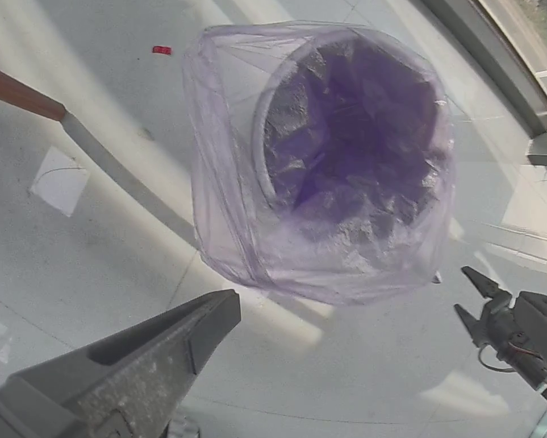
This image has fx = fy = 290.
Measured from the camera, point (203, 404) is 0.572 meters away.
Point (431, 377) is farther from the camera than point (245, 413) by 0.107 meters.
Of point (184, 12) and point (498, 144), the one nearer the lens is point (184, 12).
From the camera, point (504, 206) is more distant than point (362, 36) by 0.390 meters.
Point (362, 36) and point (504, 206) sit about 0.677 meters from each other.
